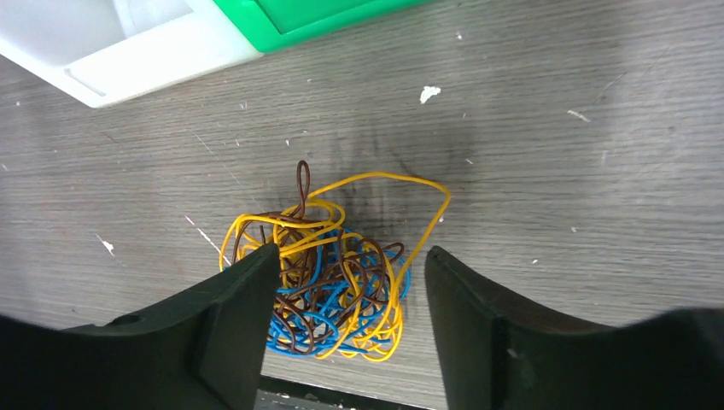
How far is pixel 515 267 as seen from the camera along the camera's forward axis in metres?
0.184

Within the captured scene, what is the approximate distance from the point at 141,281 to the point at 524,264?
282mm

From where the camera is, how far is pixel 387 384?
0.238 m

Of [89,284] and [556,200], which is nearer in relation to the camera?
[556,200]

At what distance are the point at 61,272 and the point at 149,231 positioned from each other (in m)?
0.136

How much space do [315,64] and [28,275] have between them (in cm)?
36.9

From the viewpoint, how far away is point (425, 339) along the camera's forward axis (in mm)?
216

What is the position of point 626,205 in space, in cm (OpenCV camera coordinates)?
(11.7, -0.2, 15.8)

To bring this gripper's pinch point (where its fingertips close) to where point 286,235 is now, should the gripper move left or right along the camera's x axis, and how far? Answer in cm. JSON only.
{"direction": "left", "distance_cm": 3.1}

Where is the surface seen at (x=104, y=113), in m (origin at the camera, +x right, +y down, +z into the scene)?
(-0.175, -0.067, 0.252)

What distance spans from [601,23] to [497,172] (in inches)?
2.74

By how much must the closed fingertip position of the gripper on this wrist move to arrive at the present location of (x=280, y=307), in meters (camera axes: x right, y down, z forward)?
(-0.032, 0.027, 0.021)

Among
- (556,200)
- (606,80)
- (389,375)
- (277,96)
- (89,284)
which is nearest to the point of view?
(606,80)

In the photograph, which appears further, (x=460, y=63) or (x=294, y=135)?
(x=294, y=135)

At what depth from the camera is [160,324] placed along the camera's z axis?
0.231 feet

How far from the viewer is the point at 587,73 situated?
5.86 inches

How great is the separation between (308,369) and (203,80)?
7.91 inches

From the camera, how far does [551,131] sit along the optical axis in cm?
16.0

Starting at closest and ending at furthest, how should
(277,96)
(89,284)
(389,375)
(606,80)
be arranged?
(606,80) → (277,96) → (389,375) → (89,284)

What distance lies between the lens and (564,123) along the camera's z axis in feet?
0.516

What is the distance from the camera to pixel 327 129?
197 mm

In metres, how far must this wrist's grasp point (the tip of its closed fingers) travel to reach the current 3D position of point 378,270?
0.034

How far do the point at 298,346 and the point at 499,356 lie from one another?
13.7cm

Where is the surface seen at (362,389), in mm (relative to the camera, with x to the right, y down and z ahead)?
(3, 120, 246)

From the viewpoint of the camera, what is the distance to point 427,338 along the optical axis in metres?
0.215

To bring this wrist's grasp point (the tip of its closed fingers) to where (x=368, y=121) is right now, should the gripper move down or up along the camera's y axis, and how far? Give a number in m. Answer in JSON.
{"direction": "up", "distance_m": 0.063}
